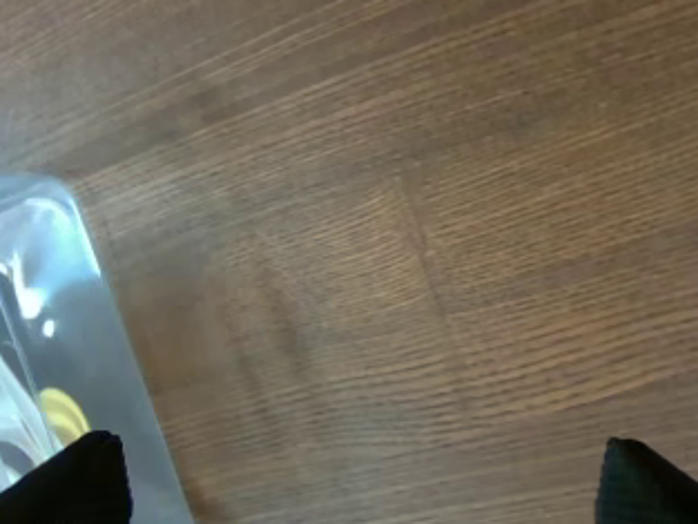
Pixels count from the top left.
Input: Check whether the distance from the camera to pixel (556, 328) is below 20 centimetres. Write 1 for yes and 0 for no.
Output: 0
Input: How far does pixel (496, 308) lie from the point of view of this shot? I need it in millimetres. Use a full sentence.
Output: The range from the camera to pixel (496, 308) is 269 millimetres.
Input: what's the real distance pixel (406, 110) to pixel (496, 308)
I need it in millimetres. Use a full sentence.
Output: Pixel (406, 110) and pixel (496, 308) sit about 81 millimetres from each other.
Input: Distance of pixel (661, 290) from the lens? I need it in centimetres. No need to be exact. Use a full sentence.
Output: The distance from the camera to pixel (661, 290) is 25 centimetres.
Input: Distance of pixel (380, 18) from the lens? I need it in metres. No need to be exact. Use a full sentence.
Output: The camera sees pixel (380, 18) at a depth of 0.27 metres.
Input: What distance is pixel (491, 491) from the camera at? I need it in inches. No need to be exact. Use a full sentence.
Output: Pixel (491, 491) has a depth from the camera of 11 inches.
